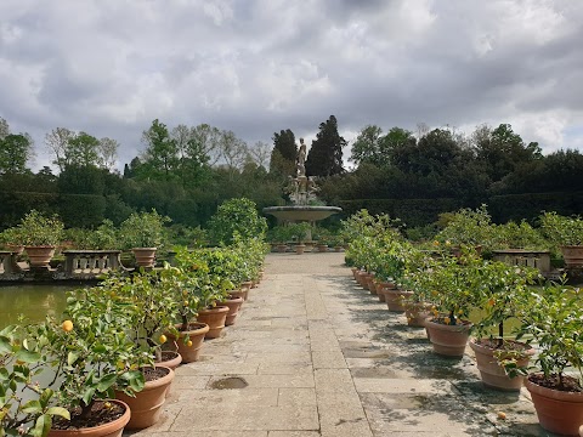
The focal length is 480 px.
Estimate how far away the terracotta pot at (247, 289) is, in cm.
847.3
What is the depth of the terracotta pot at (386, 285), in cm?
809.4
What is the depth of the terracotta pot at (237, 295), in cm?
702.9
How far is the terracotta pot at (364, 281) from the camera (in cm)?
1032.8
